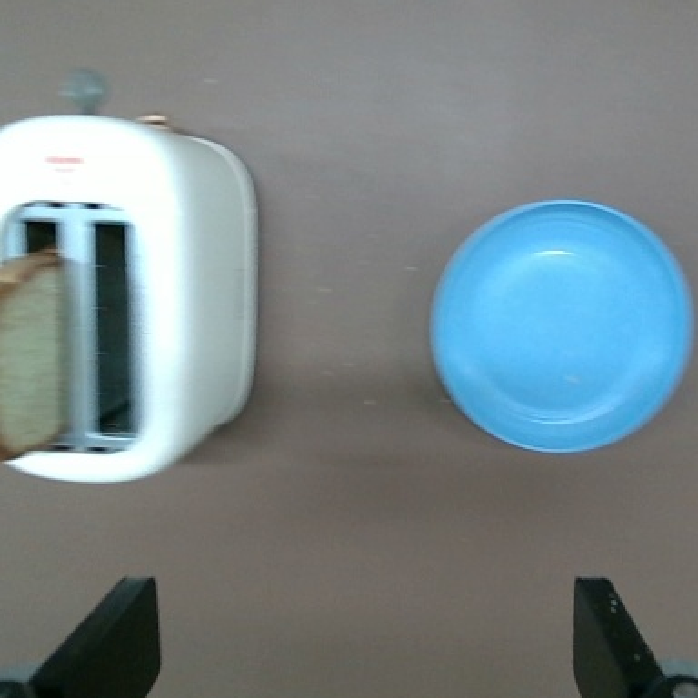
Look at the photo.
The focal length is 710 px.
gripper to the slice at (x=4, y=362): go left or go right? left
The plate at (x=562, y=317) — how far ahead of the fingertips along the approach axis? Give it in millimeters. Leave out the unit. 402
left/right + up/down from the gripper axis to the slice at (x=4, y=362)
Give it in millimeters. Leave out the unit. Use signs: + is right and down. (-201, -26)
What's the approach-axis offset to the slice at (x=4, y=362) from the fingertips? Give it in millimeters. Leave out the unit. 200
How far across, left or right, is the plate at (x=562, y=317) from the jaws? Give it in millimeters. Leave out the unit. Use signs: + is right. 129
